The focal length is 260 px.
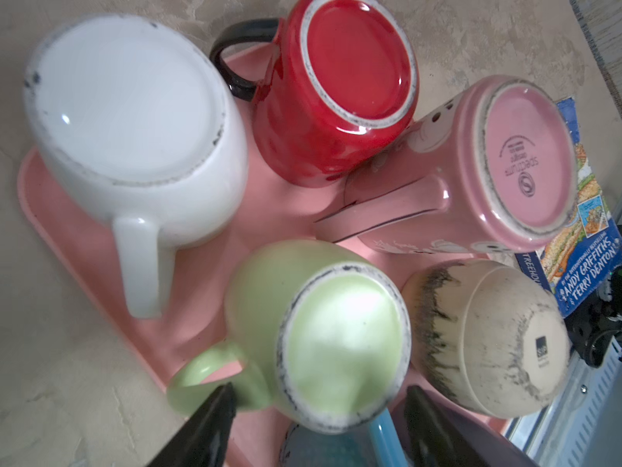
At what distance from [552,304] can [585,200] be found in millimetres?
224

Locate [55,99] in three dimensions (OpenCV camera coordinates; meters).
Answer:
(-0.071, -0.035, 0.074)

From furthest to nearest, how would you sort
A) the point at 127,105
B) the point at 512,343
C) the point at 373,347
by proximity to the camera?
the point at 512,343
the point at 373,347
the point at 127,105

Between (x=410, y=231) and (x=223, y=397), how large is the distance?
12.2cm

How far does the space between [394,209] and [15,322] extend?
21.3cm

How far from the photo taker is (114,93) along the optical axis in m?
0.08

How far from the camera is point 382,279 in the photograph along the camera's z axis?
4.16 inches

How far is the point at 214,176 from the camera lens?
3.72 inches

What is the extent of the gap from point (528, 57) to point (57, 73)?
18.80 inches

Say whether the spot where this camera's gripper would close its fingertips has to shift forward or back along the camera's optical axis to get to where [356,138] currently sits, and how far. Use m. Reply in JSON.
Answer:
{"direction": "forward", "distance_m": 0.036}

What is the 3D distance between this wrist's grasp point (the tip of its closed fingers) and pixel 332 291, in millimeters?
29

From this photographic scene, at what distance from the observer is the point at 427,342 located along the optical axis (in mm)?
181

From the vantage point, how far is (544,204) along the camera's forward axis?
5.01 inches

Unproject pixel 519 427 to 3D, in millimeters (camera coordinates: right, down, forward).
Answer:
(222, 192, 275)

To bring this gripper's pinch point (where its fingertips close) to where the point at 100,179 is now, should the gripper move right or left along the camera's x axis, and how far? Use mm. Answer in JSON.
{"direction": "left", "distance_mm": 63}

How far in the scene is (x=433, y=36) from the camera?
0.895ft

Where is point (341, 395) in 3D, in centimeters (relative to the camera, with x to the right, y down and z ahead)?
(1.1, 5.5, 9.6)

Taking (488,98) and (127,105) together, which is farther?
(488,98)

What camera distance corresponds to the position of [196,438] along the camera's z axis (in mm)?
69

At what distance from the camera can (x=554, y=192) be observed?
0.13 meters

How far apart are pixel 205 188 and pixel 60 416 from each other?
16.0cm

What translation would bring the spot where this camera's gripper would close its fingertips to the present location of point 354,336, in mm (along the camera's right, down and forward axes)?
(14, -12, 3)

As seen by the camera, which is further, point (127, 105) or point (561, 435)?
point (561, 435)

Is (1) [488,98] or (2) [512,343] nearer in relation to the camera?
(1) [488,98]

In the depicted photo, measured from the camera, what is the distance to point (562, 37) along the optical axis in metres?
0.36

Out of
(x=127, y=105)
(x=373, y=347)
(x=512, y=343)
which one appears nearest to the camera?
(x=127, y=105)

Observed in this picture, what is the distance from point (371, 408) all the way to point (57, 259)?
185mm
